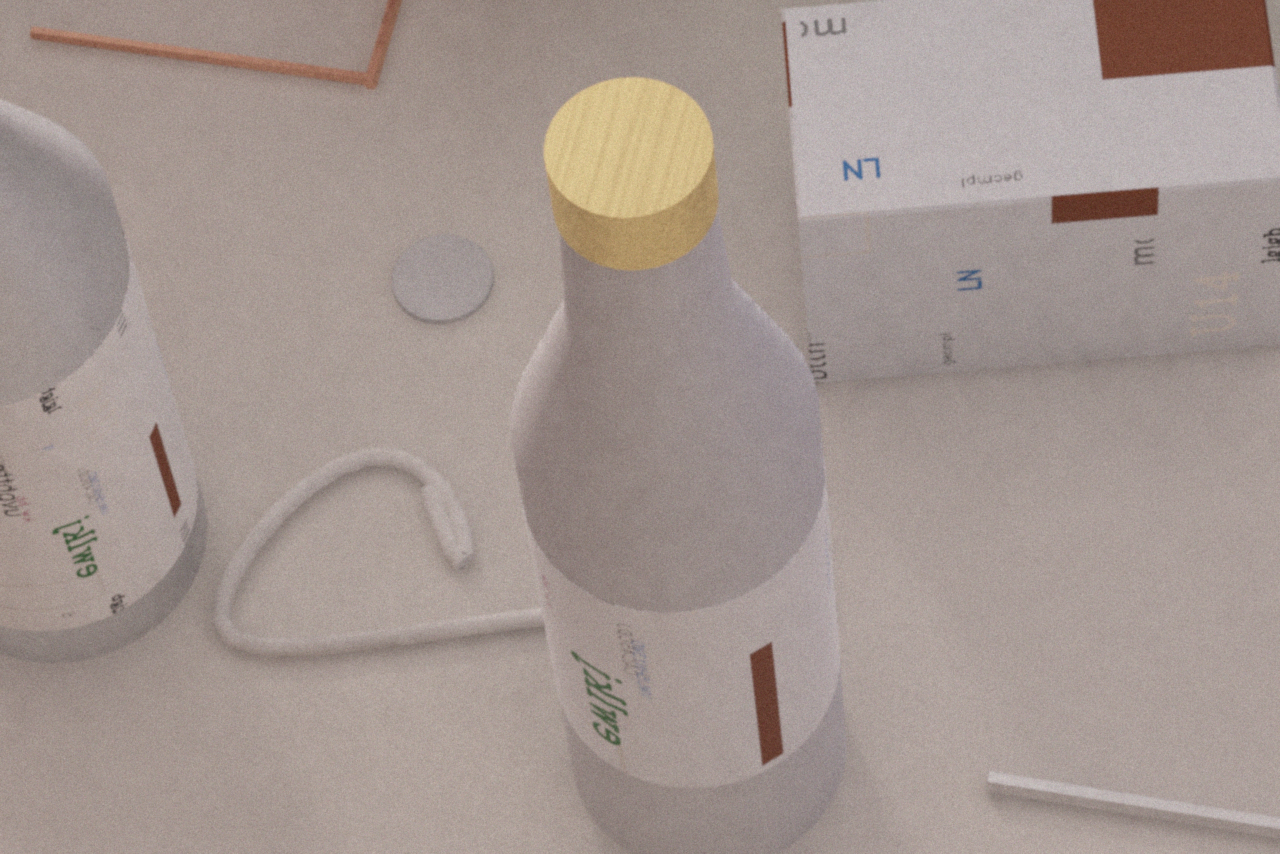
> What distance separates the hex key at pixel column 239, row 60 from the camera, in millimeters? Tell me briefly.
About 1162 mm.
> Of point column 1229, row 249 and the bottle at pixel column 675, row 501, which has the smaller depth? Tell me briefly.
The bottle at pixel column 675, row 501 sits closer.
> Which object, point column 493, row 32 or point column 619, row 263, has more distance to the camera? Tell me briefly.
Point column 493, row 32, it's more distant.
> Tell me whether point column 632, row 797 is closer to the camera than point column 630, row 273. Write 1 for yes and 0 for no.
0
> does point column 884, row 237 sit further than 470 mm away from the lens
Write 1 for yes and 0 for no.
1
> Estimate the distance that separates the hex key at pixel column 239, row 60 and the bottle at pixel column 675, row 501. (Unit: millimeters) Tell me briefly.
That's roughly 281 mm.
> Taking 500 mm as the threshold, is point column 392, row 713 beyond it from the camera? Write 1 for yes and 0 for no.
1
